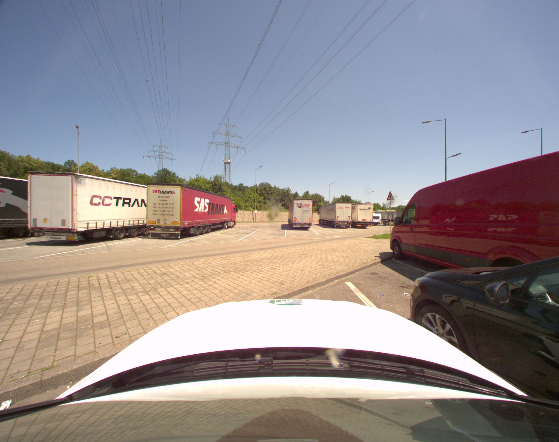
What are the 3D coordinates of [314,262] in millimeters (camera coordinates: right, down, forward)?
(1018, 1377, 6838)

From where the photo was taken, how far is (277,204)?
5739cm

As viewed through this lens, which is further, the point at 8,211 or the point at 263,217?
the point at 263,217

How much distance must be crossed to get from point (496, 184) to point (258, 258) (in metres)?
6.43

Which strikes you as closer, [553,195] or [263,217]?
[553,195]

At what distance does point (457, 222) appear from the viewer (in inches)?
195

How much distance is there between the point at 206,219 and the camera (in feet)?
64.8

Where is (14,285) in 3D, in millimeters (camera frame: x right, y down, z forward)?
(-5477, 1324, 4258)

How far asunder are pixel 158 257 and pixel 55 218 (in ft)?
26.8

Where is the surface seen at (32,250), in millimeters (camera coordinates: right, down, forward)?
(-12450, 1513, 10386)

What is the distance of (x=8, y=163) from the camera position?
7159 cm

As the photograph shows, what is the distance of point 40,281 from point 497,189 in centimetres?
1039

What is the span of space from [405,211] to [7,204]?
2283 centimetres

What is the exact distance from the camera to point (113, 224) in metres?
14.0

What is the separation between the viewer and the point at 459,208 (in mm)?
4882

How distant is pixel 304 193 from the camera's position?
233ft

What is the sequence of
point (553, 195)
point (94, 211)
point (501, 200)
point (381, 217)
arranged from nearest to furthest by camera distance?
point (553, 195)
point (501, 200)
point (94, 211)
point (381, 217)

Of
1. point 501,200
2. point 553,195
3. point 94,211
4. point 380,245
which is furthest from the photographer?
point 94,211

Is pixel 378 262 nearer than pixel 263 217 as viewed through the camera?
Yes

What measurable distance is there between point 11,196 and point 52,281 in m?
15.9

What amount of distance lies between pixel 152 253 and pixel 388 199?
1674 centimetres

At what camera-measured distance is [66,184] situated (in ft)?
37.4

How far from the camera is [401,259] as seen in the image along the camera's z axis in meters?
7.95
